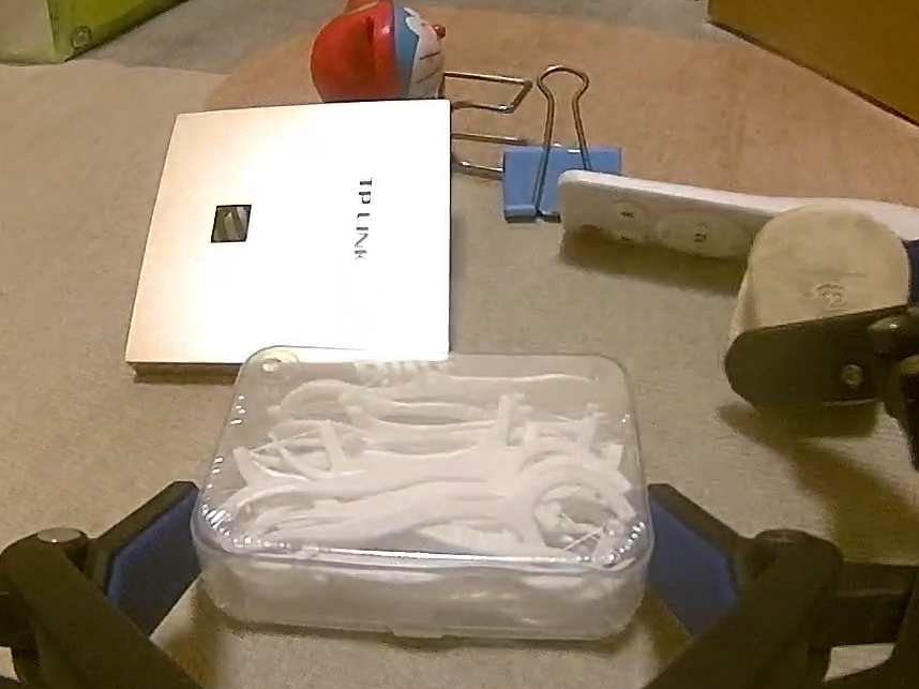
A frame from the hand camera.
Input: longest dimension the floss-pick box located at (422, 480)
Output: Approximately 8.0 centimetres.
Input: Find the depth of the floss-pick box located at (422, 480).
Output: Approximately 14.0 centimetres.
